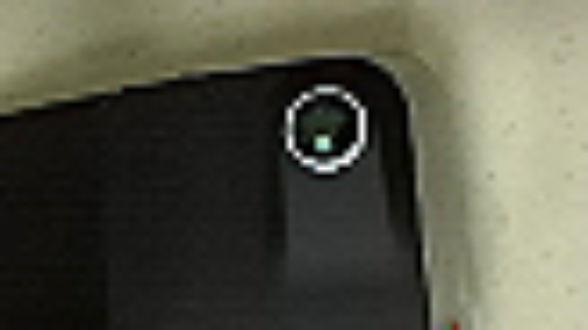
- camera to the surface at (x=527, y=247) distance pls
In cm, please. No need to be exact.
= 66
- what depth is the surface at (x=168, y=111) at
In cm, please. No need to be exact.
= 47
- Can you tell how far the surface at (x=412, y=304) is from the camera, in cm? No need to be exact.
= 41
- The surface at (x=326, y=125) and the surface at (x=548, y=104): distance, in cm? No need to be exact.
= 32
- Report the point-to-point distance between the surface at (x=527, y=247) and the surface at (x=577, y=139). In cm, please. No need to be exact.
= 11
